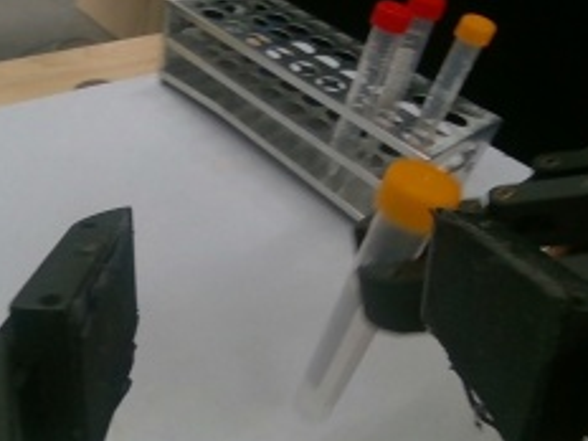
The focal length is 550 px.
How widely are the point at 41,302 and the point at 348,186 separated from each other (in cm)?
32.1

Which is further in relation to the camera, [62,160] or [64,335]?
[62,160]

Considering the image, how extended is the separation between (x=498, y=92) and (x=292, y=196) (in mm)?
820

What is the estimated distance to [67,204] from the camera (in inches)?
12.83

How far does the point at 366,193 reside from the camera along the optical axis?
0.376 metres

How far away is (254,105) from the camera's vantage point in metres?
0.399

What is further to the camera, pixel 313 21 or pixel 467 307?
pixel 313 21

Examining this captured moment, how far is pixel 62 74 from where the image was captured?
0.479 meters

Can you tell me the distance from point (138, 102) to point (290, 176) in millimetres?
139

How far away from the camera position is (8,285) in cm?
26.8

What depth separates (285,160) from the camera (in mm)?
400

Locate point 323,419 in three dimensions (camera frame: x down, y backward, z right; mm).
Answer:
(94, -259, 13)

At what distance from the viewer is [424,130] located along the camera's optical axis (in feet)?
1.157

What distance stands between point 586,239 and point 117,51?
474 mm

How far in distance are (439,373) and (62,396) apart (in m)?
0.263

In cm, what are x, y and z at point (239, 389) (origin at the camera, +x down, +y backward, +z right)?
(8.1, -26.1, -2.7)

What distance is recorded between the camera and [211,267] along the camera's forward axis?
318mm

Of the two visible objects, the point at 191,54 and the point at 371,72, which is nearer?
the point at 371,72

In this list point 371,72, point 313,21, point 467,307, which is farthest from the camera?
point 313,21

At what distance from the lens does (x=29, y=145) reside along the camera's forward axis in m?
0.358

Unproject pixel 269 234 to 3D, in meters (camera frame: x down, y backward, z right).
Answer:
(0.009, -0.354, -0.016)

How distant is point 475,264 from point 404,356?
0.226 m

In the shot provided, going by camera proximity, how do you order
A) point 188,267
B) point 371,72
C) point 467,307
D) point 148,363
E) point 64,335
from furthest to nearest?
point 371,72 → point 188,267 → point 148,363 → point 467,307 → point 64,335
